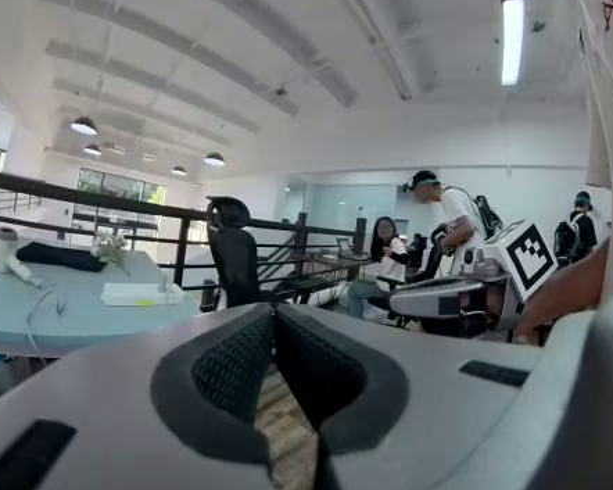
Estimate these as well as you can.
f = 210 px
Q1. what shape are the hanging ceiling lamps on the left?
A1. They are dome-shaped.

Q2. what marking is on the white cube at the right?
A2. a black and white square fiducial marker

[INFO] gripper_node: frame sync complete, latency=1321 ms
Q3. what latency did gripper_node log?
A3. It logged a latency of 1321 ms.

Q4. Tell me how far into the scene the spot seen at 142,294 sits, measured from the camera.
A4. 0.47 meters

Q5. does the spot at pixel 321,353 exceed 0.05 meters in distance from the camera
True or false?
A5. true

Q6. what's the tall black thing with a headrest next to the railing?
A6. It's an office chair.

